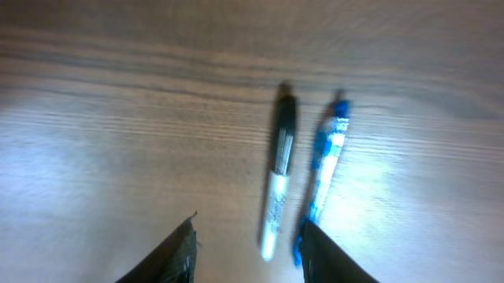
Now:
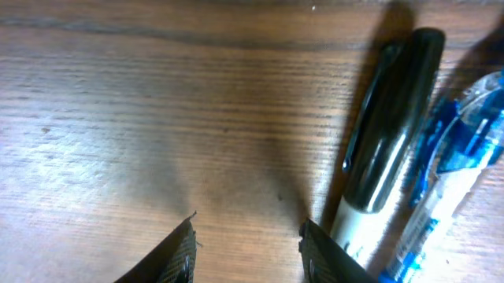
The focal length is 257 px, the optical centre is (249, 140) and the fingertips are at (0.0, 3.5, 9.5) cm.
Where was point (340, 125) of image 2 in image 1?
[266, 135]
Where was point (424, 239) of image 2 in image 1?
[318, 192]
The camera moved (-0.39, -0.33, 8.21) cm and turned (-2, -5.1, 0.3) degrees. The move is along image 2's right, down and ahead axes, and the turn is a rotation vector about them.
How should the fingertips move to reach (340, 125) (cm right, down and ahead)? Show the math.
Match in image 1: (266, 135)
Lens distortion: small
Corrected for the turn = (266, 135) rotated by (2, 5.1, -0.3) degrees = (289, 126)
Parallax in x = 289 − 340 = -51 px
Pixels from centre = 289 − 249 = 40 px
Depth = (focal length × move right − pixels from centre × move ahead) ÷ parallax = (257 × (-0.39) − 40 × 8.21) ÷ (-51) = (-100.23 − 328.4) ÷ (-51) = -428.63 ÷ (-51) = 8.4 cm
Right of the camera = (x − centre x) × depth ÷ focal length = (340 − 249) × 8.4 ÷ 257 = 3.0 cm
Down from the camera = (y − centre y) × depth ÷ focal length = (125 − 140) × 8.4 ÷ 257 = -0.5 cm
Offset = (right, down, depth) − fingertips = (3.0, -0.5, 8.4) − (0.0, 3.5, 9.5) = (3.0, -4.0, -1.1) cm
Between the fingers? no
